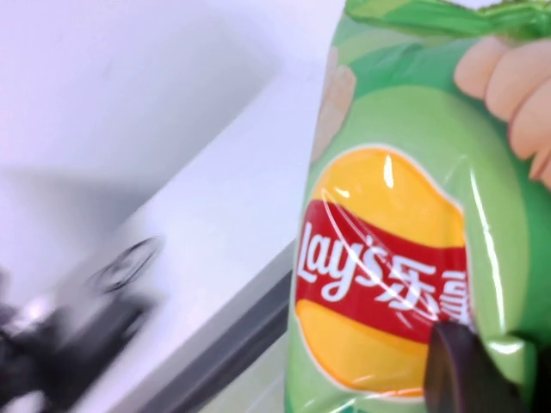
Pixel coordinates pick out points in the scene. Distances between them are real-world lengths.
Please give distance of the spot at pixel (287, 97) from the spot at pixel (73, 349). 45.1 cm
Please give distance of the spot at pixel (133, 223) from the spot at pixel (524, 398). 75.0 cm
Please give distance of the spot at pixel (85, 274) from the spot at pixel (88, 150). 18.7 cm
In this picture, how far from the camera is the spot at pixel (73, 349)? 56.5 cm
Next: the spot at pixel (88, 150) or the spot at pixel (114, 335), which is closer to the camera? The spot at pixel (114, 335)
Which is at less depth: the spot at pixel (524, 398) or the spot at pixel (133, 223)? The spot at pixel (524, 398)
For this image, determine the depth of the spot at pixel (287, 97). 77.6 cm
